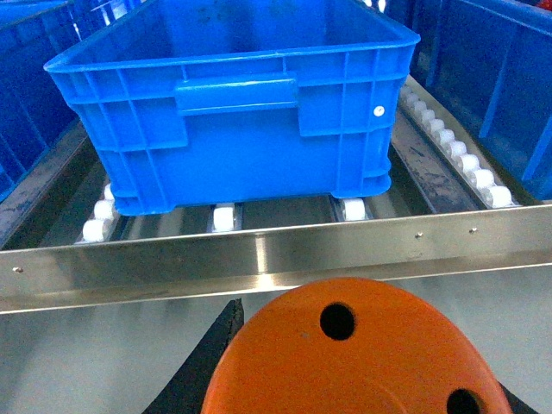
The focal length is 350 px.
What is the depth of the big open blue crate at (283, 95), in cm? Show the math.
Actual size ≈ 29.8 cm
Opposite edges: (77, 113), (401, 86)
Apparent size = √((401 - 77)² + (113 - 86)²) = 325 px
Depth = focal length × actual size / apparent size = 350 × 29.8 / 325 = 32.1 cm
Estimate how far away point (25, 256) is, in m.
0.34
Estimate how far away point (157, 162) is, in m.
0.35
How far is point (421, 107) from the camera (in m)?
0.57
